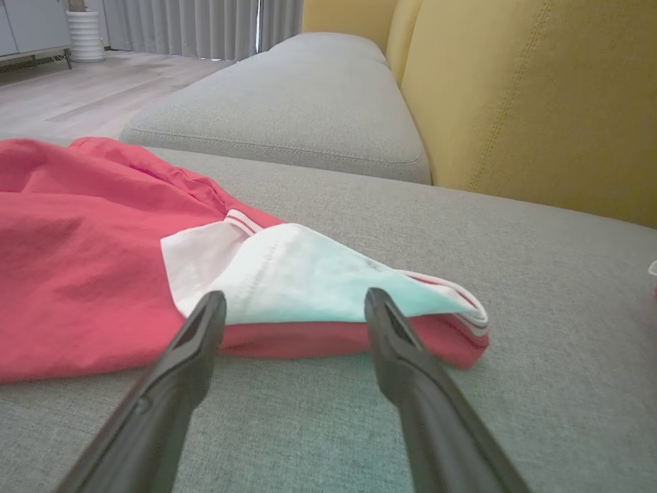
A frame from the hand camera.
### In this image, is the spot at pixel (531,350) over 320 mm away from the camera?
No

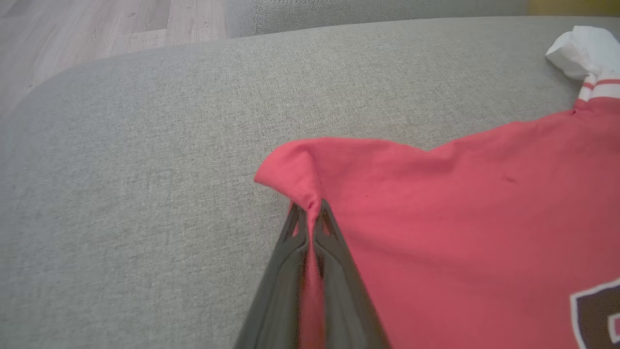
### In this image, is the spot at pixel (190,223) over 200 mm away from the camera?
No

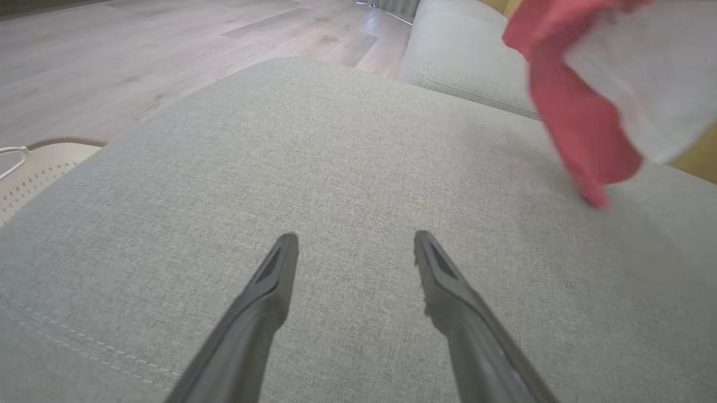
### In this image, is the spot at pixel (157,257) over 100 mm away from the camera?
Yes

